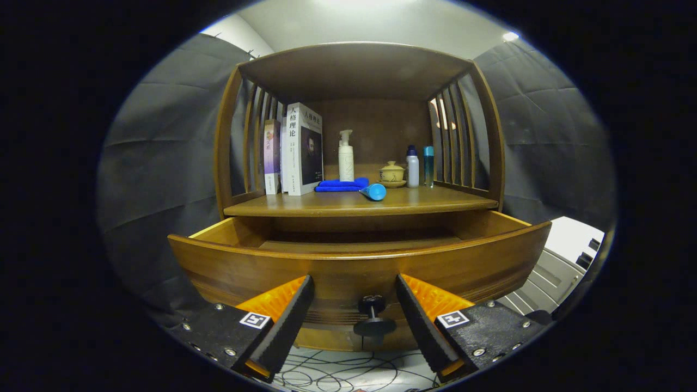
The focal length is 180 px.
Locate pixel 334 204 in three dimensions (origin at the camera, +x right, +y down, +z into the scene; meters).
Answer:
(-0.032, 0.003, 0.301)

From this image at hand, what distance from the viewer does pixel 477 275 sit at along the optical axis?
138 mm

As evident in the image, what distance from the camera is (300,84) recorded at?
0.39m

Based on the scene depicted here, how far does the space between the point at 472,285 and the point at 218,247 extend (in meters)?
0.27

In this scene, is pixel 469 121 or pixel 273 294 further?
pixel 469 121

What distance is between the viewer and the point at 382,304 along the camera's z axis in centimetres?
13.1

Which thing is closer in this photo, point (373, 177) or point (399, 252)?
point (399, 252)

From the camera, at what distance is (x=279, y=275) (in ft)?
0.45

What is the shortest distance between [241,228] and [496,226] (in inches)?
18.77

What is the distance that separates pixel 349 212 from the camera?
269 millimetres

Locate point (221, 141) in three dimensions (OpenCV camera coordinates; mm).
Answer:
(-249, -133, 249)

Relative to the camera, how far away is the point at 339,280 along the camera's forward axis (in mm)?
136

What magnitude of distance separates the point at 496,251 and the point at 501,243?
0.039 ft

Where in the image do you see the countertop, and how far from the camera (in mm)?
(435, 202), 283 mm

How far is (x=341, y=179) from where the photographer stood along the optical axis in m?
0.51

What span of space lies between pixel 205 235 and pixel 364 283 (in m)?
0.24

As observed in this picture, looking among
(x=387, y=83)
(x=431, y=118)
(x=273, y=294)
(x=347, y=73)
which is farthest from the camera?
(x=431, y=118)

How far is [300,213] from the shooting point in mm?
271
